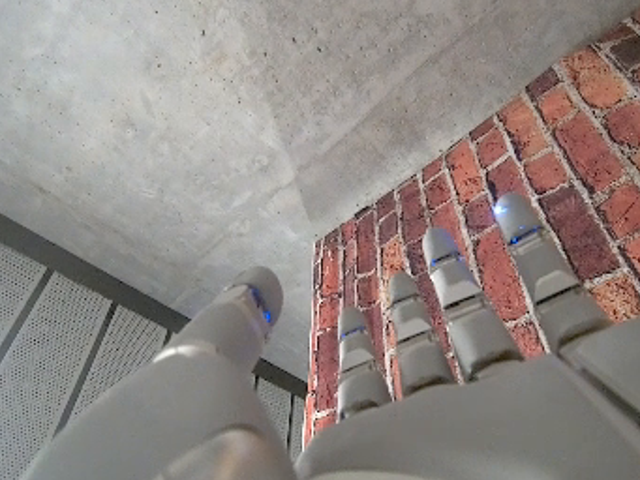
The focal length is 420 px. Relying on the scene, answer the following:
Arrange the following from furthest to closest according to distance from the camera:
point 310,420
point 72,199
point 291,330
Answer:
point 291,330 > point 72,199 > point 310,420

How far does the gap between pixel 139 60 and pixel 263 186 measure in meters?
0.381

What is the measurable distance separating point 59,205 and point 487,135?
117.6 cm

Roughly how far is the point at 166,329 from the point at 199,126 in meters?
0.718

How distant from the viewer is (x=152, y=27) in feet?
3.142

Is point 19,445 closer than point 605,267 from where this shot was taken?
No

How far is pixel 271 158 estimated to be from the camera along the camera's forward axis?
112.7cm

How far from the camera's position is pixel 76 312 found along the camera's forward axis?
1.326 m

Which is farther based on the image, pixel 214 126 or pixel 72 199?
pixel 72 199

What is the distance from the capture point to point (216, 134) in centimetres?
109.7

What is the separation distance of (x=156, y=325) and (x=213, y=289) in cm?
22.8

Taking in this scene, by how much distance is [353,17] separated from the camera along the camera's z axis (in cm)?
90.5

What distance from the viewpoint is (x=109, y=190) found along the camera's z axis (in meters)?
1.230

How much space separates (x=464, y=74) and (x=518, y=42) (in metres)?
0.118

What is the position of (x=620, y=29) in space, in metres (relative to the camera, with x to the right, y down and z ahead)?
(0.574, -0.366, 0.802)

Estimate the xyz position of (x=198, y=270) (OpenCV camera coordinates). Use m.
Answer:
(-0.398, 0.101, 1.411)

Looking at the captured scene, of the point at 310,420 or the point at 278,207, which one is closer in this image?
the point at 310,420

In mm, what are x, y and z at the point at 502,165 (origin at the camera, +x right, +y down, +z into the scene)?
(365, -133, 828)

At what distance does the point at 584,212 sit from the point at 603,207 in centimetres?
2.6

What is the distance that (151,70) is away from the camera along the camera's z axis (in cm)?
101.4

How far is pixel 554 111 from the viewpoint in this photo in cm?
80.4

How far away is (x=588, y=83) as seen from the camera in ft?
2.569

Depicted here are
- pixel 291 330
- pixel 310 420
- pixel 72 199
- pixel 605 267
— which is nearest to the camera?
pixel 605 267
